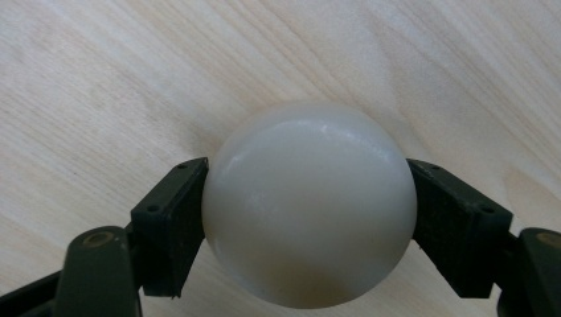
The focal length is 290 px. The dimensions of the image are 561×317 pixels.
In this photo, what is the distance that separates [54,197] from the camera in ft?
0.38

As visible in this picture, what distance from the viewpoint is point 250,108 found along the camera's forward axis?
11.0cm

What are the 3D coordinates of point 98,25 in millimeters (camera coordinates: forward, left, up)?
(100, 64, 47)

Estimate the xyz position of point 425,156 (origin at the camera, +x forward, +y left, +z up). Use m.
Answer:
(0.117, -0.059, 0.001)

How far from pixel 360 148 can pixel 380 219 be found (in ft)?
0.07

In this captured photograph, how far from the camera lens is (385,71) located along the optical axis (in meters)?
0.11

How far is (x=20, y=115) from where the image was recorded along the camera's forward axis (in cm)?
10.7

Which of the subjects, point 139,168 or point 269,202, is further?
point 139,168

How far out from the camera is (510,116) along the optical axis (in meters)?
0.11

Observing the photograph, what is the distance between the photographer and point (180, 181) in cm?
7.8

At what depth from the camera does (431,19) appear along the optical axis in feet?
0.34

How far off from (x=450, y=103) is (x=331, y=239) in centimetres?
7.5

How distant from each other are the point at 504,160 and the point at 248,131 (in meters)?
0.11

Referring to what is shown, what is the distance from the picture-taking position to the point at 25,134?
109mm

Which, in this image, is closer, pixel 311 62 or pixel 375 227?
pixel 375 227

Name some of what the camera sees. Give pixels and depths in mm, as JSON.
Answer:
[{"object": "white ball", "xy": [311, 201], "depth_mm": 78}]
